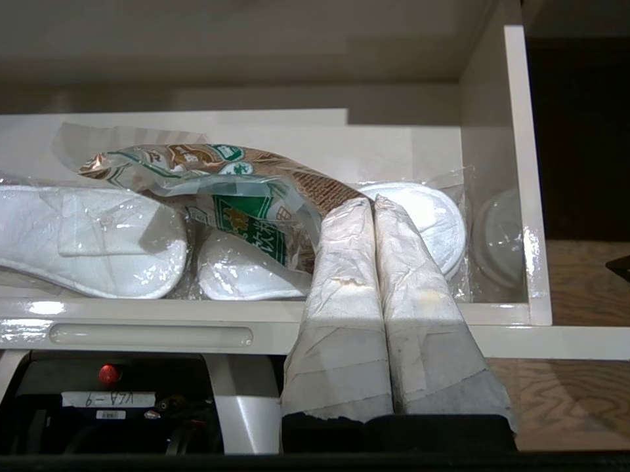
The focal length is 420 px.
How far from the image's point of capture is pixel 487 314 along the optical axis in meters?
0.280

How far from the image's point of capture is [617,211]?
32.22 inches

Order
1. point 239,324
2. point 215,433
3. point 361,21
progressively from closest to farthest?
point 239,324 < point 361,21 < point 215,433

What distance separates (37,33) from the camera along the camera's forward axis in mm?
434

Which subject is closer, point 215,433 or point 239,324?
point 239,324

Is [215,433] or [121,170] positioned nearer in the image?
[121,170]

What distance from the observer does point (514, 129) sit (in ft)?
0.980

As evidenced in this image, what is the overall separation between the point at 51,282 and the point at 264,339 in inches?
11.46

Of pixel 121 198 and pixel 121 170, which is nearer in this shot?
pixel 121 170

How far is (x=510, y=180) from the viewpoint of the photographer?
0.310m

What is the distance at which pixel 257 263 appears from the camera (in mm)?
427

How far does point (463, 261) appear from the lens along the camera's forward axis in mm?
408

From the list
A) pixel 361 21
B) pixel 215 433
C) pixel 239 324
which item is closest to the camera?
pixel 239 324

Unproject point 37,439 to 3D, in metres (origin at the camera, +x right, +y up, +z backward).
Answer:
(-0.390, -0.287, -0.610)

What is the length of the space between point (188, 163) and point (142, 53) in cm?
25.3

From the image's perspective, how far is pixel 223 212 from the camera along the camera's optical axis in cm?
30.7

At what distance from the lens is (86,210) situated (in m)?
0.445

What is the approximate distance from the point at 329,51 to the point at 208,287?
0.886 feet

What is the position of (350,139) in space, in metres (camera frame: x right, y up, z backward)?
(0.040, 0.107, -0.474)

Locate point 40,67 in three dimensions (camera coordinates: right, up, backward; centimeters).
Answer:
(-31.4, 19.4, -50.0)

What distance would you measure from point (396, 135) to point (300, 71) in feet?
0.424

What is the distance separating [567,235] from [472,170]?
536mm

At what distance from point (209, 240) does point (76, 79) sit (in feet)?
0.887
